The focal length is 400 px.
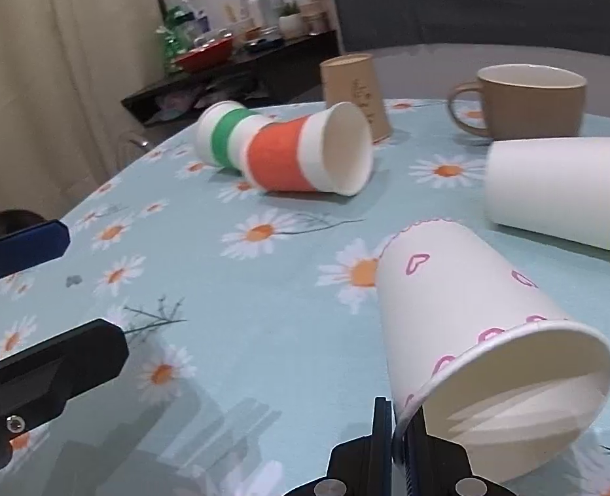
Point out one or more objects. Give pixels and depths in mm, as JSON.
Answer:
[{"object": "daisy-print light-blue tablecloth", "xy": [272, 333], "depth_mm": 213}]

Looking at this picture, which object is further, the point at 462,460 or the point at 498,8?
the point at 498,8

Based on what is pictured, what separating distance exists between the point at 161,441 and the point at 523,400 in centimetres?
16.5

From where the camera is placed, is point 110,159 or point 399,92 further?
point 110,159

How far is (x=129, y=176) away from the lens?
0.56 metres

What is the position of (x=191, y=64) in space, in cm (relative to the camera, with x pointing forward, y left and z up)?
(102.4, 33.7, 51.7)

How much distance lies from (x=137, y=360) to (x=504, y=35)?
3.182ft

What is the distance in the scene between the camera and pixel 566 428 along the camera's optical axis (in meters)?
0.11

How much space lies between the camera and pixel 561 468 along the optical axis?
0.11m

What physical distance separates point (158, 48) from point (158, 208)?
1165 millimetres

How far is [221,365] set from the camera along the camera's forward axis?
0.20 m

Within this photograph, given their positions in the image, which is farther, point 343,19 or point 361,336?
point 343,19

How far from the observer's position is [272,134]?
1.024 ft

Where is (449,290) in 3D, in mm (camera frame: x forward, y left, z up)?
(112, -42, -12)

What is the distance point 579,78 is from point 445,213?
0.647 ft

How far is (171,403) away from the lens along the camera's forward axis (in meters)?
0.19

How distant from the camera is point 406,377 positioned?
3.95 inches

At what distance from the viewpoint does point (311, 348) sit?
0.20 metres
